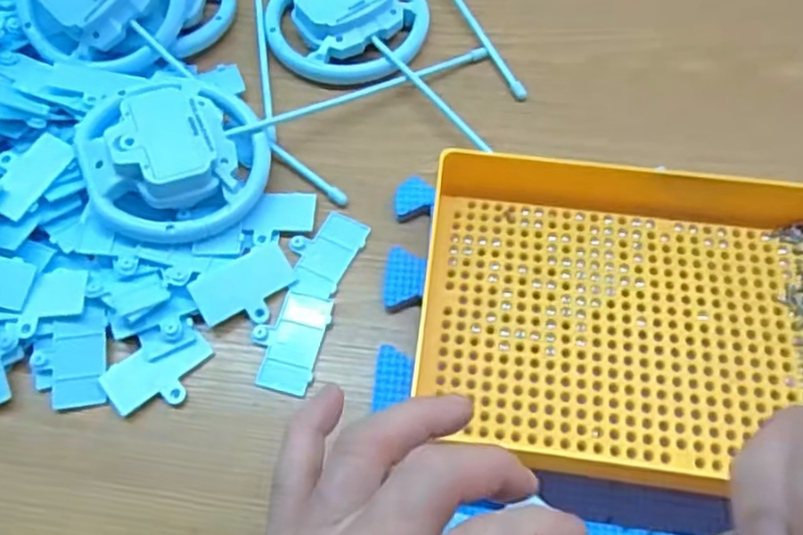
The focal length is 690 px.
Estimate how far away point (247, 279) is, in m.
0.35
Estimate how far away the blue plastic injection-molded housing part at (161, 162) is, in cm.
37.6
